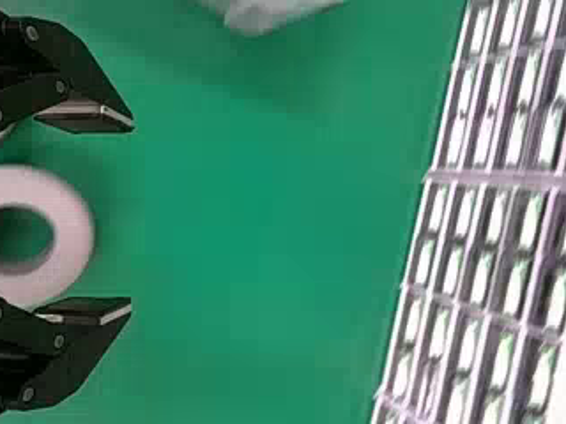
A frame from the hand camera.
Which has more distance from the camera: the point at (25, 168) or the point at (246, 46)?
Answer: The point at (246, 46) is further away.
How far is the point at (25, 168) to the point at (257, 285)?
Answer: Just about 24.8 centimeters.
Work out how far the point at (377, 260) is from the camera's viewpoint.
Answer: That's 52.9 centimeters.
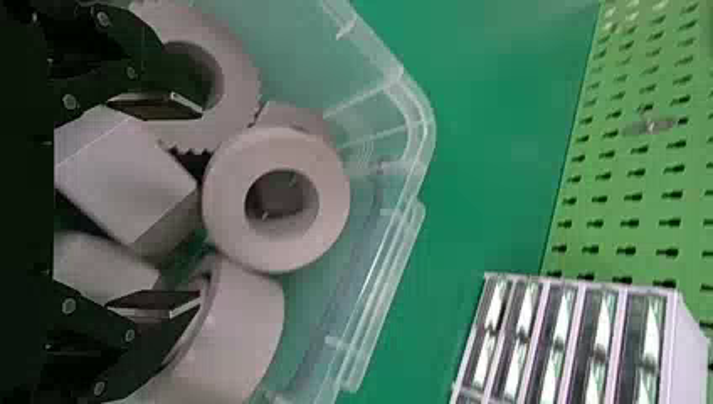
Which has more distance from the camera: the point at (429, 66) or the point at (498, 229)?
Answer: The point at (498, 229) is further away.
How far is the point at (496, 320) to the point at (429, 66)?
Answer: Just about 35.4 centimeters.
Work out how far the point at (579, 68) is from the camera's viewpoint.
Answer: That's 81.1 centimeters.
